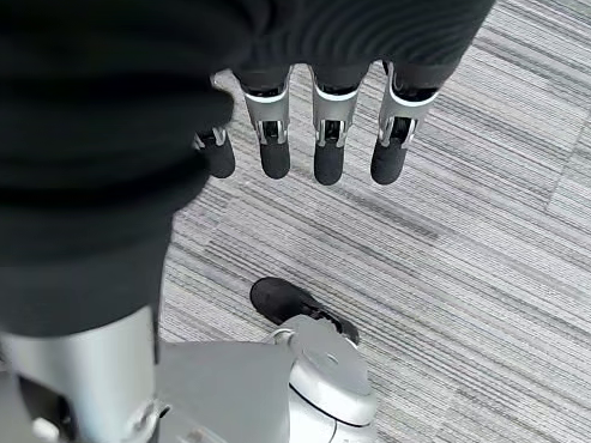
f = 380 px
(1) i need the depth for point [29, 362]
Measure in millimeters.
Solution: It's about 65 mm away.
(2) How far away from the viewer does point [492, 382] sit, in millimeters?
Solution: I'd say 535 mm.
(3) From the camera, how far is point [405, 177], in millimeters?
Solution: Point [405, 177] sits about 613 mm away.
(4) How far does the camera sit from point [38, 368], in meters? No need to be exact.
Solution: 0.07 m.
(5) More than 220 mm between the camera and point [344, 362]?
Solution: yes
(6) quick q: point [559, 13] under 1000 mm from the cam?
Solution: yes
